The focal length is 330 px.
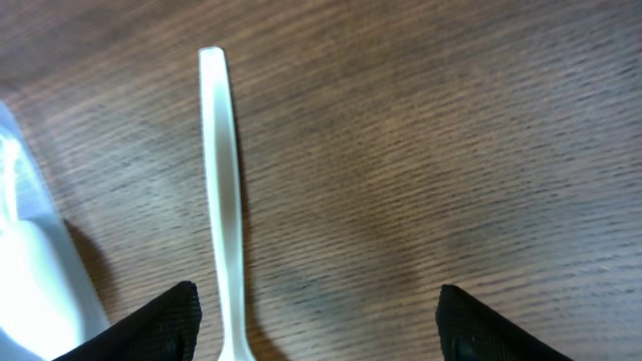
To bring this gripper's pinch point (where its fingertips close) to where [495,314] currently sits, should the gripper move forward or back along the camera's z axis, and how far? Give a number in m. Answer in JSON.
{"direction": "back", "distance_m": 0.022}

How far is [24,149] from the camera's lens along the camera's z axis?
0.390ft

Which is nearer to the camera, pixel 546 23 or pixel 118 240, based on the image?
pixel 546 23

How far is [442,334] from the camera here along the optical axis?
0.09 meters

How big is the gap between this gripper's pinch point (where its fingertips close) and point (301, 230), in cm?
2.4

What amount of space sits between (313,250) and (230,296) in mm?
36

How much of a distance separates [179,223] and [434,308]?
0.09 metres

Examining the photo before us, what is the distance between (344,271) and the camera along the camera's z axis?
11.0 cm

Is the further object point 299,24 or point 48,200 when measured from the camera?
point 48,200

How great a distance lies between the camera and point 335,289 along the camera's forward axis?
0.367 feet

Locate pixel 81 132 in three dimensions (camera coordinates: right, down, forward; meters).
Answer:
(-0.084, -0.017, 0.115)

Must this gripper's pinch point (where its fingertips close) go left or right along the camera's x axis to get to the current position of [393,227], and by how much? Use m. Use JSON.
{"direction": "right", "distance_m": 0.025}

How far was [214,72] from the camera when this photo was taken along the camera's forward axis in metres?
0.10

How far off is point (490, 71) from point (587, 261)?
0.215ft

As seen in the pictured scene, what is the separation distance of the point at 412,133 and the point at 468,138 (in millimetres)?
17

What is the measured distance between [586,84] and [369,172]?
0.07 meters

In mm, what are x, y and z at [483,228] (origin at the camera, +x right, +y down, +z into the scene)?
(52, 15, 102)

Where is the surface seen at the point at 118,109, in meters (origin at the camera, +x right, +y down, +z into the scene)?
(-0.069, -0.024, 0.112)

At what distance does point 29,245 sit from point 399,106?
5.44 inches

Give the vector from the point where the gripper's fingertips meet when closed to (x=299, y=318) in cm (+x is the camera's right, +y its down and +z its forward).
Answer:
(-0.6, 1.5, 2.1)

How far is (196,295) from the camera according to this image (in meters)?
0.09

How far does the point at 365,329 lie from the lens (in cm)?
11.3

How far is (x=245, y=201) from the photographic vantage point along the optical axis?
0.11m

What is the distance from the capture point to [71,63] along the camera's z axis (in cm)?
11.1

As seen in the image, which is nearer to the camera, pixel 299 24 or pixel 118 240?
pixel 299 24
